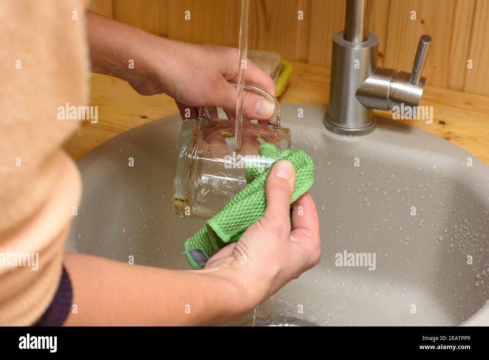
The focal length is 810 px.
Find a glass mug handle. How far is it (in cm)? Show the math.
Location: (258, 92)
Edge pixels: (198, 107), (278, 102)
Size in the image = sqrt((278 - 198)^2 + (107 - 102)^2) = 80 px
Real size: about 7.2 cm
Depth = focal length * real size / size in the image = 810 * 7.2 / 80 = 72.9 cm
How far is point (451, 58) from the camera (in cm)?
87.3
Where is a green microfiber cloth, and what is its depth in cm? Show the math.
Location: (246, 206)
Edge pixels: (187, 260), (304, 152)
Size in the image = sqrt((304 - 187)^2 + (260 - 152)^2) = 159 px
Real size: about 12.4 cm
Depth = focal length * real size / size in the image = 810 * 12.4 / 159 = 63.2 cm
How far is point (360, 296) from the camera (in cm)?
85.2
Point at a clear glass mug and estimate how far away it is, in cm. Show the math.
Location: (220, 159)
Edge pixels: (173, 209), (278, 100)
Size in the image = sqrt((278 - 173)^2 + (209 - 100)^2) = 151 px
Real size: about 12.5 cm
Depth = focal length * real size / size in the image = 810 * 12.5 / 151 = 67.1 cm
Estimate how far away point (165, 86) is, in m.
0.744
